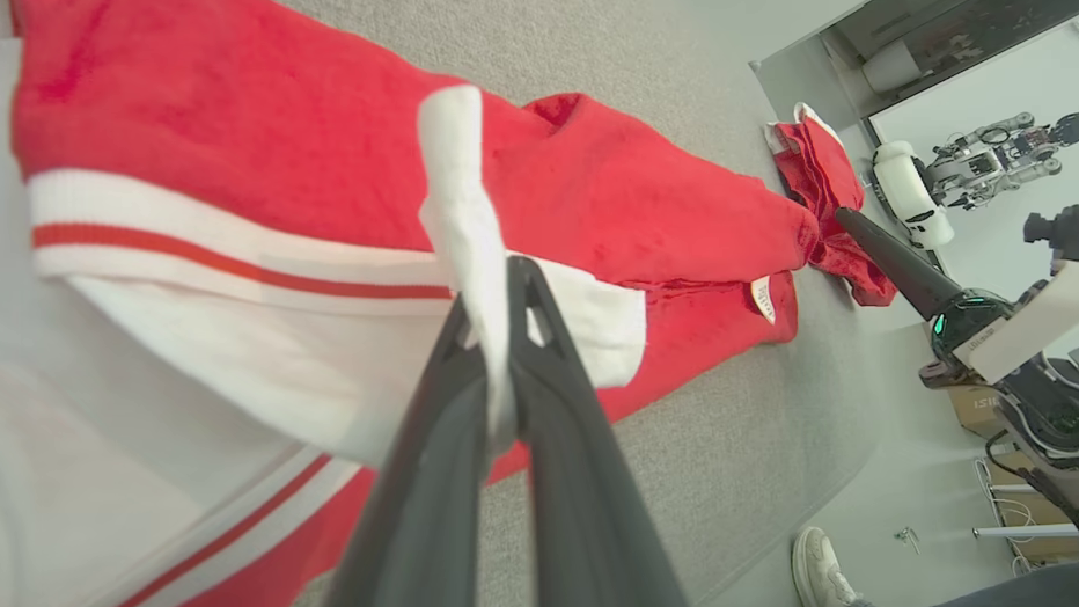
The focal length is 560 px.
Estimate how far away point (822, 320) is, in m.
0.47
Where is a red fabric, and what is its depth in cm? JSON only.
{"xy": [817, 172], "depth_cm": 50.2}
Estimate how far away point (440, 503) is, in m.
0.06
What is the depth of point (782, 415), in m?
0.36
